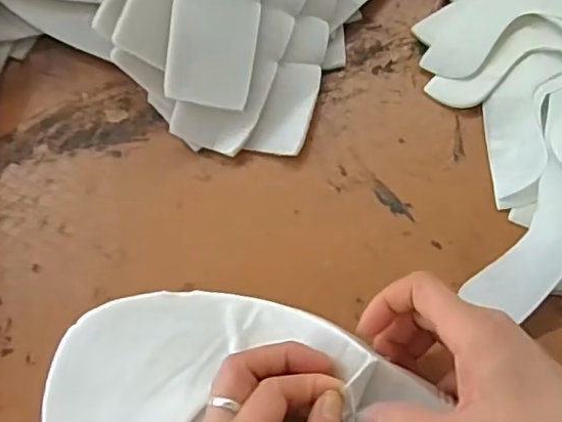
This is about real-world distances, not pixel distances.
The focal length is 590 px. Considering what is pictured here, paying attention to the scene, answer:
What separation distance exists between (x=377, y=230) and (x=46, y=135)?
25.2 centimetres

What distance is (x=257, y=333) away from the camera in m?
0.36

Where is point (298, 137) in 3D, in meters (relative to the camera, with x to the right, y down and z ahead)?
(0.015, -0.053, 0.420)

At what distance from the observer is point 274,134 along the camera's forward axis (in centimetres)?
42.9

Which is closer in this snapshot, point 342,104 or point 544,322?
point 544,322

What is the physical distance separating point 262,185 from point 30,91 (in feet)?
0.65

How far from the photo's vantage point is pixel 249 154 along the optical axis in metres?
0.44

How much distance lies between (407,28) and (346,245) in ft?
0.62

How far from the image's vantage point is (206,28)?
41.0 cm

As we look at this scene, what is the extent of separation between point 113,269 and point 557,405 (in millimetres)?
286

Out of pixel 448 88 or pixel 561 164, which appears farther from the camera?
pixel 448 88

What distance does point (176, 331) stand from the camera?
0.37 metres

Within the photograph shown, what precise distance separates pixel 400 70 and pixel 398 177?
9.2 cm

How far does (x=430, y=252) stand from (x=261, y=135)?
0.15 metres

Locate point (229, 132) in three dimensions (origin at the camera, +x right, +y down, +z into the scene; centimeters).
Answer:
(-3.3, -5.7, 42.7)

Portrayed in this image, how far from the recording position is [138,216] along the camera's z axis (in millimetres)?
429

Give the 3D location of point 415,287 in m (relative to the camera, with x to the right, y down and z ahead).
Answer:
(0.073, 0.040, 0.311)

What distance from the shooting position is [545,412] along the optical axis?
0.26 metres

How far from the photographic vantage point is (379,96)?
441 mm

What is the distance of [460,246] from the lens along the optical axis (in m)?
0.39

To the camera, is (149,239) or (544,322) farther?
(149,239)
